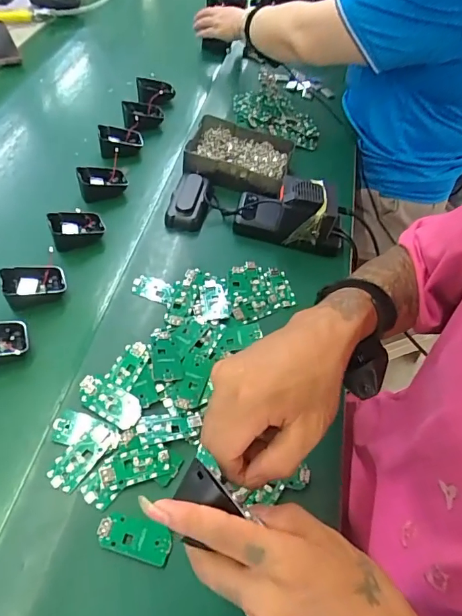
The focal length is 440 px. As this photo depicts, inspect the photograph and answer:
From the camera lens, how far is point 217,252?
614 mm

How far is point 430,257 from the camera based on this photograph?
0.403 meters

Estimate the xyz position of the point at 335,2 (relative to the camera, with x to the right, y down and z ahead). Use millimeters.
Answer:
(164, -481, 693)

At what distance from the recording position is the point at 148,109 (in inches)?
29.87

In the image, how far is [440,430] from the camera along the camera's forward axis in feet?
1.158

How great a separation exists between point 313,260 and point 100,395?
0.350m

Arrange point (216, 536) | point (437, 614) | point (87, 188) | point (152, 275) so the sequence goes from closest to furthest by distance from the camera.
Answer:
point (216, 536)
point (437, 614)
point (152, 275)
point (87, 188)

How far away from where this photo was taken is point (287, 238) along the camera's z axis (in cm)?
62.5

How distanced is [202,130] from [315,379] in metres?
0.564

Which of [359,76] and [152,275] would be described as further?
[359,76]

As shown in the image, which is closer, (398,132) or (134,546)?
(134,546)

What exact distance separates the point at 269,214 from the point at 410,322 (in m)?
0.257

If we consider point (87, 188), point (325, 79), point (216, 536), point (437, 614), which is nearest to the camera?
point (216, 536)

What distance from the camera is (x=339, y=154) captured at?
2.718 ft

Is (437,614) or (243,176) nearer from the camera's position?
(437,614)

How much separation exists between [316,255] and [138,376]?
1.045ft

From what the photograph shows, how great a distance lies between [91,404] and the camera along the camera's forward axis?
45.0 cm

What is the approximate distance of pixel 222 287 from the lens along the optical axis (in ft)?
1.857

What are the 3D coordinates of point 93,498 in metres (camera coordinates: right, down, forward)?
(-0.125, 0.174, 0.402)

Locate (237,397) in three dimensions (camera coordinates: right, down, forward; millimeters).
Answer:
(4, 54, 267)

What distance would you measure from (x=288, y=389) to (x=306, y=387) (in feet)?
0.044

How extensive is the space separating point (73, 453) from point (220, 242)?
13.44 inches

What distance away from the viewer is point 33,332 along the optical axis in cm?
50.5
